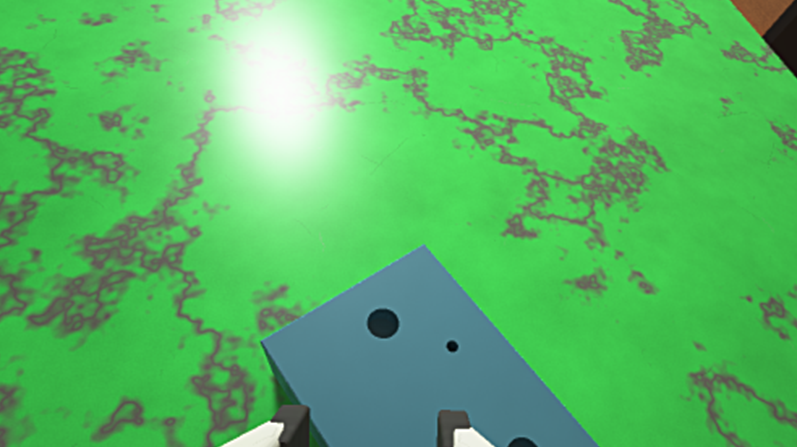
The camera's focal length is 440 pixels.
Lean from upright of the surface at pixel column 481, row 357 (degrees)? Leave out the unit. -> 90
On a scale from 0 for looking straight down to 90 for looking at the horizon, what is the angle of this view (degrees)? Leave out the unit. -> 36
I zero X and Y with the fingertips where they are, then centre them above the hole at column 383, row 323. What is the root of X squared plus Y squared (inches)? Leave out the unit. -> 1.9
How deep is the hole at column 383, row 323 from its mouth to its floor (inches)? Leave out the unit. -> 0.4
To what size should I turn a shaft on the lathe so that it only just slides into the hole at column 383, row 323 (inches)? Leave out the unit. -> 0.5
